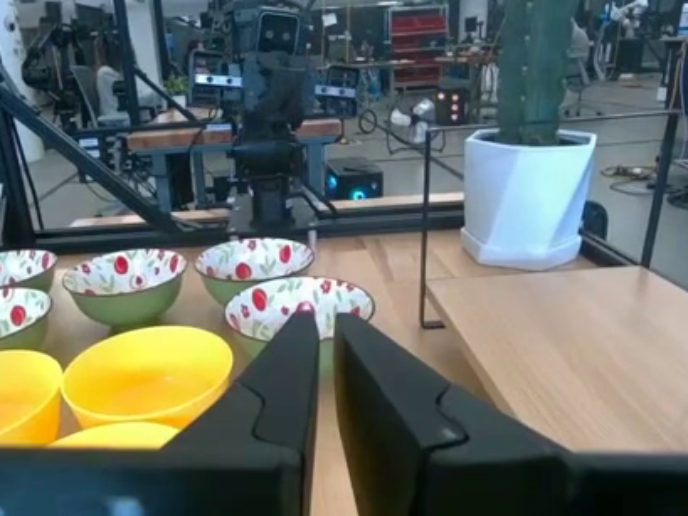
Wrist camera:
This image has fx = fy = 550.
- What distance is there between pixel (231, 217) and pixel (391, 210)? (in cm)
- Just about 25.2 cm.
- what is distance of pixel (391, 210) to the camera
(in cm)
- 87.0 cm, roughly.
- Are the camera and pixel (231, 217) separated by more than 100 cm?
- no
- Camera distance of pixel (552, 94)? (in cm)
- About 63.2 cm from the camera.
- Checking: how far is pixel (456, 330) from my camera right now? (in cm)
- It's about 46.3 cm away.
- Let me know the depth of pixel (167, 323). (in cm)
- Its depth is about 56.6 cm.
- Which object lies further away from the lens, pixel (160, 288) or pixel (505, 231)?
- That would be pixel (505, 231).
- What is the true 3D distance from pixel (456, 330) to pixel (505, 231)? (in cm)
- Roughly 24.6 cm.
